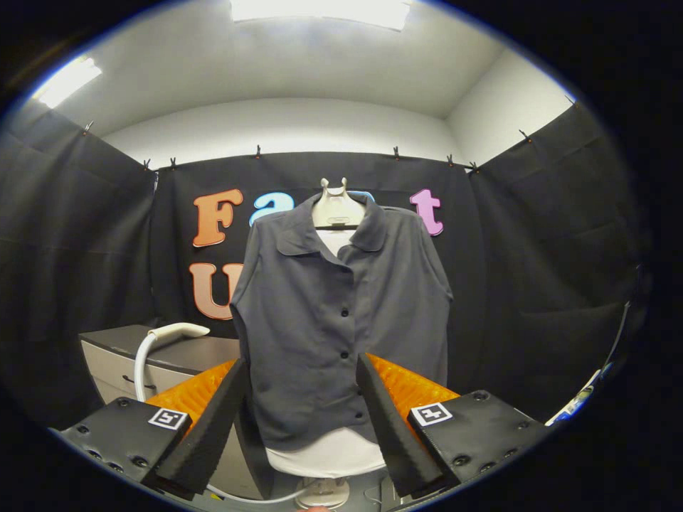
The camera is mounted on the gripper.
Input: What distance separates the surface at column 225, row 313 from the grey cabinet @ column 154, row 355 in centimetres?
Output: Roughly 66.4cm.
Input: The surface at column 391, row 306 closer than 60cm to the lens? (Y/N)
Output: Y.
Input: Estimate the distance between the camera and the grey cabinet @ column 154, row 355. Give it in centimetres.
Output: Roughly 39.2cm.
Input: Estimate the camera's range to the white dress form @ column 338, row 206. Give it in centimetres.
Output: Roughly 55.0cm.
